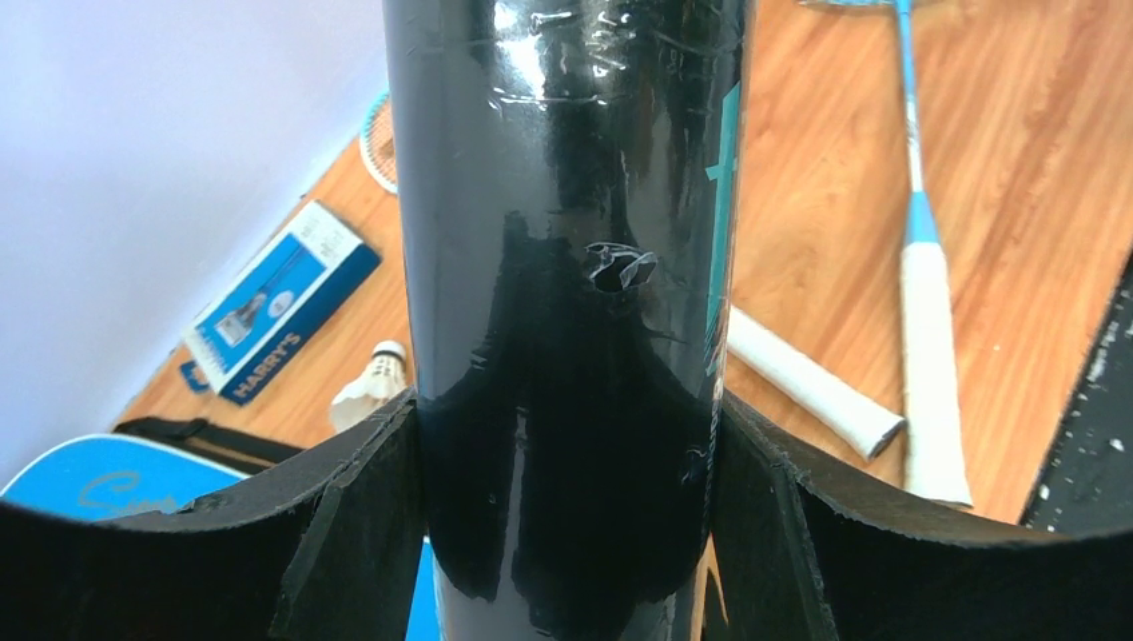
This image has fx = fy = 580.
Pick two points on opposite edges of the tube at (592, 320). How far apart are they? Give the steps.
Physical size ≈ 5.8 cm
Endpoints: (412, 320), (726, 320)
Apparent size = 726 - 412 = 314 px
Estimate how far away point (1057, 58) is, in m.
0.41
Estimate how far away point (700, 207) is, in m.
0.09
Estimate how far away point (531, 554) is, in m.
0.11
